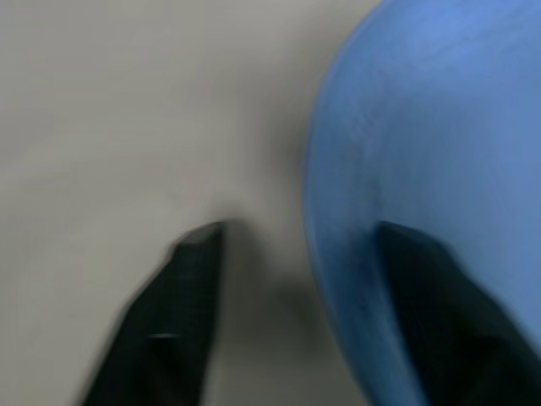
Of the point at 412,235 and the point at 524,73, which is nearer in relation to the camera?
the point at 412,235

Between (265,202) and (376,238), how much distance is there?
1.39 inches

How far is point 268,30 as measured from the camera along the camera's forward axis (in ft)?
0.390

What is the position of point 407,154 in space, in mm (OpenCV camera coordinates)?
(46, -17, 113)

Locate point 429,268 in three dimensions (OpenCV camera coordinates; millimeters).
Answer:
(35, 14, 74)

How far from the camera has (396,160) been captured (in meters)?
0.113

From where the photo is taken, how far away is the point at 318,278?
0.319 ft

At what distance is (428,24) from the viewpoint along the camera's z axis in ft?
0.379

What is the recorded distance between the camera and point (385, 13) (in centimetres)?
11.5

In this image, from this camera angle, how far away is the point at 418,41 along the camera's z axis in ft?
0.374

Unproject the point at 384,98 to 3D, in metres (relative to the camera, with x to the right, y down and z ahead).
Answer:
(0.038, -0.036, 0.113)

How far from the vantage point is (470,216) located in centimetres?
10.7

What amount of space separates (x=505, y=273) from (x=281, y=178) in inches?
3.05

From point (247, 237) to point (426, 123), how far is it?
7.2 centimetres

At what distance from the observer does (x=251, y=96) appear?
0.364 ft

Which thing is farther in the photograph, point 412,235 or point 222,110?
point 222,110

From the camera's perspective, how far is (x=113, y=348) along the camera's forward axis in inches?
2.56

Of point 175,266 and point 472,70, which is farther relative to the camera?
point 472,70

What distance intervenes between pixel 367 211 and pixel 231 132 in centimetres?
5.0

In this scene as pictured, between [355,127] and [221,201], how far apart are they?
0.051m

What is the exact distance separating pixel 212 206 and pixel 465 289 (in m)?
0.067
